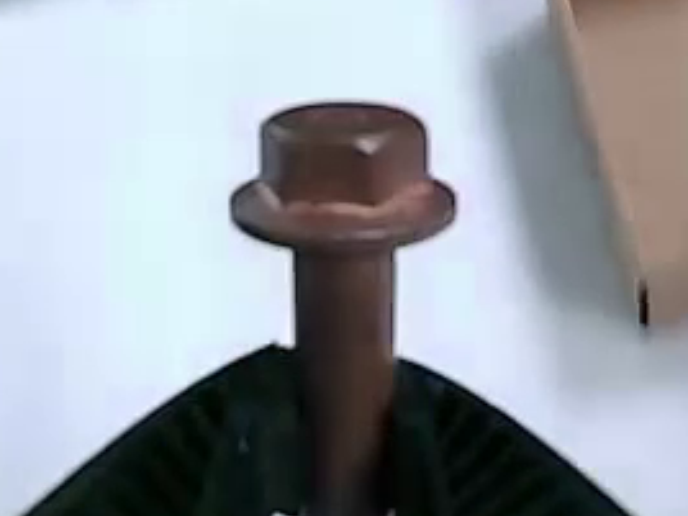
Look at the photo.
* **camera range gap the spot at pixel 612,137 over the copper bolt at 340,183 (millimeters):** 313
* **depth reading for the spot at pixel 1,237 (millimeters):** 471
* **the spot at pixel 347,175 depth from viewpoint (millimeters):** 111
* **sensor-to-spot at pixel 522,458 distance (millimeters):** 115
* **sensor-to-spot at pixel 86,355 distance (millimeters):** 438
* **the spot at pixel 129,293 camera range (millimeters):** 446
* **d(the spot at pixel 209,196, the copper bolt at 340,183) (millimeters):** 350
